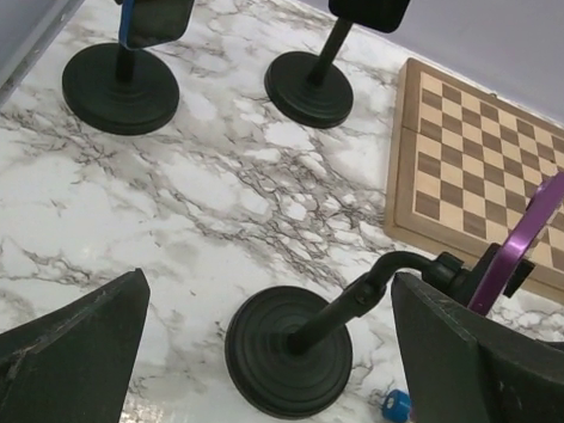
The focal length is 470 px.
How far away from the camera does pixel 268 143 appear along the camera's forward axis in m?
0.52

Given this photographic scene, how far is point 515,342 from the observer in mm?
87

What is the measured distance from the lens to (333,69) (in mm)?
592

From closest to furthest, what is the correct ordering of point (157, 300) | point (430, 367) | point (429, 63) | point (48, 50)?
point (430, 367) < point (157, 300) < point (48, 50) < point (429, 63)

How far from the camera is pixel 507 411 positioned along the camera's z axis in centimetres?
7.1

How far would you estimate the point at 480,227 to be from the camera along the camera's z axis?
1.720 feet

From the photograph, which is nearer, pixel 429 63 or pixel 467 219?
pixel 467 219

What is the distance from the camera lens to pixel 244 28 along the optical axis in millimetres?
600

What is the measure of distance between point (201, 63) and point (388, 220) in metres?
0.28

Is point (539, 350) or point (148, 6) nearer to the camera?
point (539, 350)

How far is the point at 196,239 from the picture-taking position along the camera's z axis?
0.43 meters

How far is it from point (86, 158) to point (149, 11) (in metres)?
0.16

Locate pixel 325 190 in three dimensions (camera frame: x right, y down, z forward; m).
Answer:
(0.047, -0.022, 0.509)

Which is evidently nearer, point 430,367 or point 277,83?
point 430,367

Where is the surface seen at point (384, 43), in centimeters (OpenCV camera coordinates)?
(15.0, -24.6, 68.8)

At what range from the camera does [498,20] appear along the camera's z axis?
0.65 m

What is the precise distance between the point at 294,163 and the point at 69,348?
42.8 cm

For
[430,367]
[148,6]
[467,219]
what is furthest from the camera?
[467,219]

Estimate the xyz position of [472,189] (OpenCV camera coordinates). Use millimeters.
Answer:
(226, -26, 552)

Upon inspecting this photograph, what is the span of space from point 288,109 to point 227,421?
33.8 cm

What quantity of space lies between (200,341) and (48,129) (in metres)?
0.24

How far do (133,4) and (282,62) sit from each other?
0.869ft

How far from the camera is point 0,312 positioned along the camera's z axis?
0.34 meters
